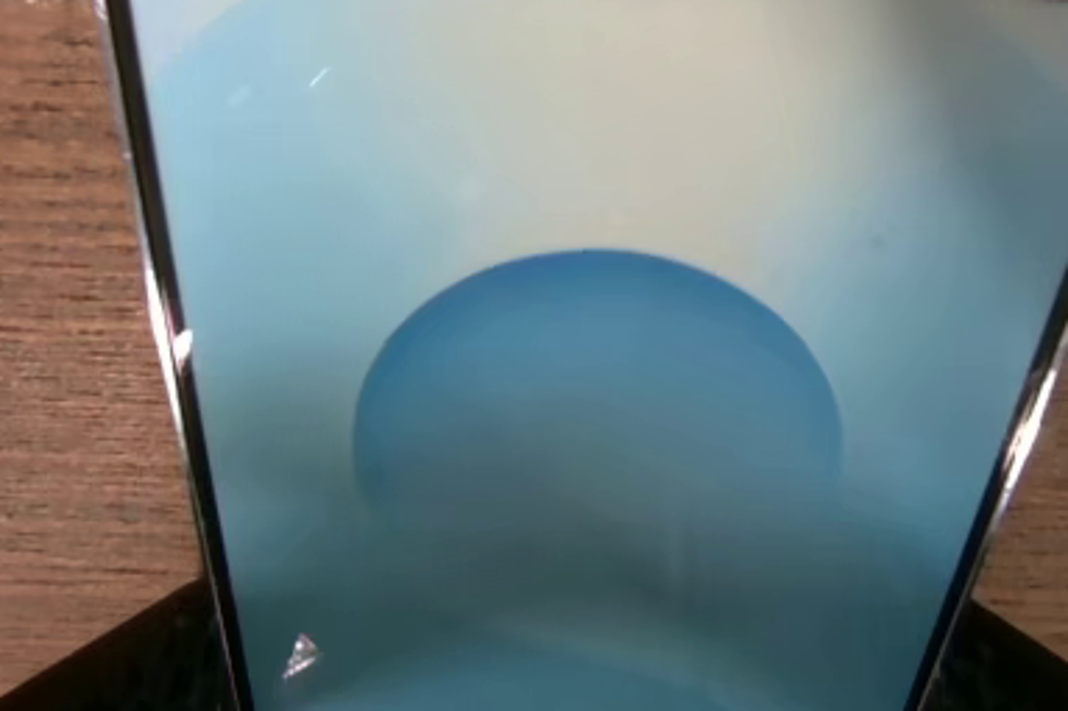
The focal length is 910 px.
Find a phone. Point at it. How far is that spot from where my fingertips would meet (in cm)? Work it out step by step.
Where the fingertips would meet: pixel (575, 633), depth ≈ 9.5 cm
Phone: pixel (634, 140), depth ≈ 6.1 cm
Forward = object depth - fingertip depth = 6.1 - 9.5 = -3.4 cm
Right of the fingertips ≈ 0.4 cm
Down from the fingertips ≈ -4.5 cm
Total distance = √(forward² + right² + down²) = √((-3.4)² + 0.4² + (-4.5)²) = 5.7 cm
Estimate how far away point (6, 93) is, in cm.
6.9
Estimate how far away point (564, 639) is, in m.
0.081
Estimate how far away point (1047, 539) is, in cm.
8.9
